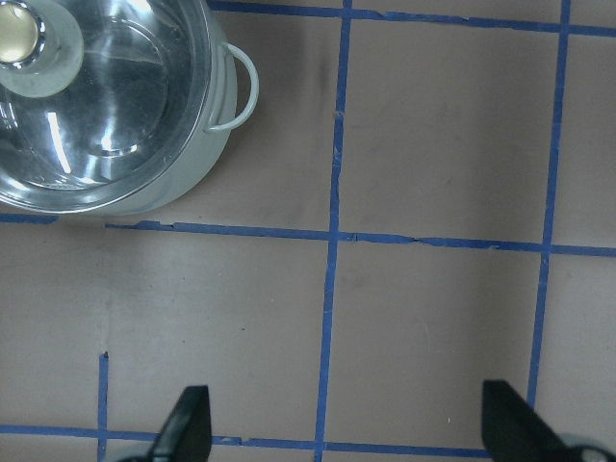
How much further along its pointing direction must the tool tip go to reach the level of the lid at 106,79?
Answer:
25.3 centimeters
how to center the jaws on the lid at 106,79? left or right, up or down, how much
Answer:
19.2 centimeters left and 16.5 centimeters up
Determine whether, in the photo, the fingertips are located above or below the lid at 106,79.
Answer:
below
